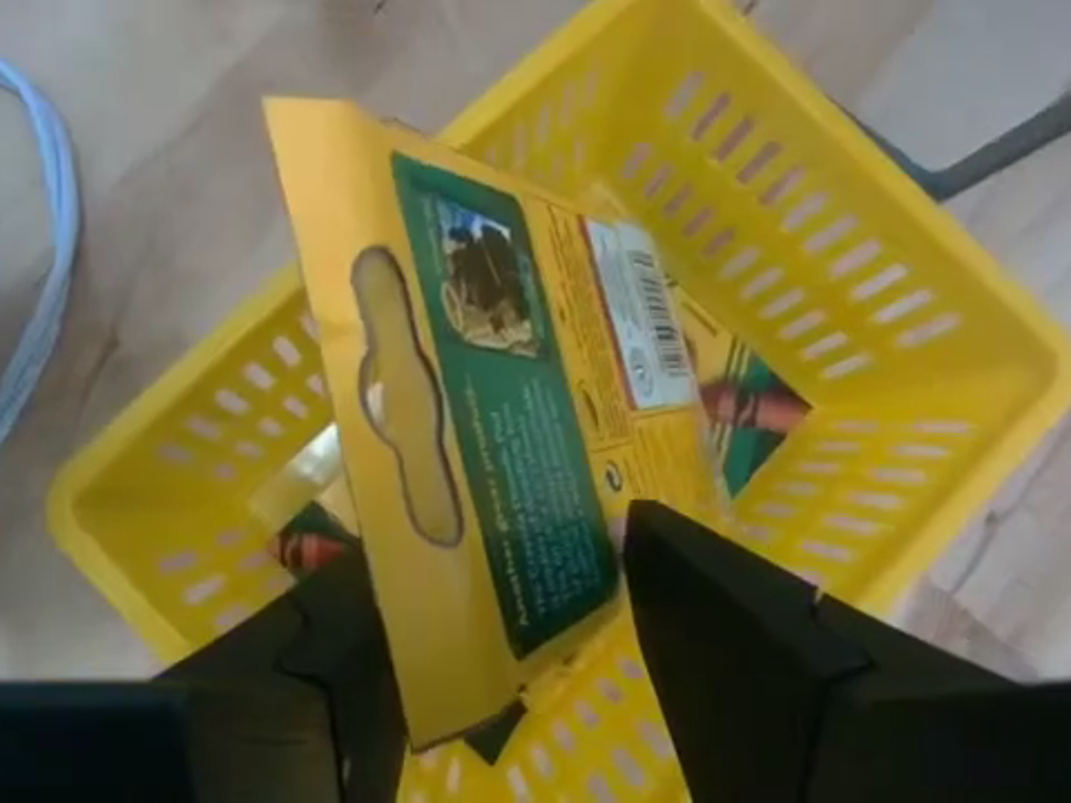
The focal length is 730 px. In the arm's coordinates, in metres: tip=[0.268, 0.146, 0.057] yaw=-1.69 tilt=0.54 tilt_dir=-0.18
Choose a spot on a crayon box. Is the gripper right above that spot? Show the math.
Crayon box: at (498, 402)
Going straight down, the gripper lands at: (535, 534)
Offset right in the image ≈ -0.008 m
Offset up in the image ≈ 0.015 m
Image right, in the arm's axes = (cos(yaw), sin(yaw)) = (cos(-1.69), sin(-1.69)) = (-0.119, -0.993)
Image up, in the arm's axes = (-sin(yaw), cos(yaw)) = (0.993, -0.119)
Move = offset right × image right + offset up × image up = -0.008 × (-0.119, -0.993) + 0.015 × (0.993, -0.119) = (0.016, 0.006) m
New position = tip + move = (0.268, 0.146) + (0.016, 0.006) = (0.284, 0.152) m
Distance to move = √(0.016² + 0.006²) = 0.017 m
Lined up (within 0.02 m)? 0.017 < 0.02, so yes
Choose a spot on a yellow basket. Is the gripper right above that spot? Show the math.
Yellow basket: at (911, 266)
Going straight down, the gripper lands at: (535, 534)
Offset right in the image ≈ 0.076 m
Offset up in the image ≈ 0.050 m
Image right, in the arm's axes = (cos(yaw), sin(yaw)) = (cos(-1.69), sin(-1.69)) = (-0.119, -0.993)
Image up, in the arm's axes = (-sin(yaw), cos(yaw)) = (0.993, -0.119)
Move = offset right × image right + offset up × image up = 0.076 × (-0.119, -0.993) + 0.050 × (0.993, -0.119) = (0.041, -0.081) m
New position = tip + move = (0.268, 0.146) + (0.041, -0.081) = (0.309, 0.065) m
Distance to move = √(0.041² + (-0.081)²) = 0.091 m
Lined up (within 0.02 m)? 0.091 ≥ 0.02, so no
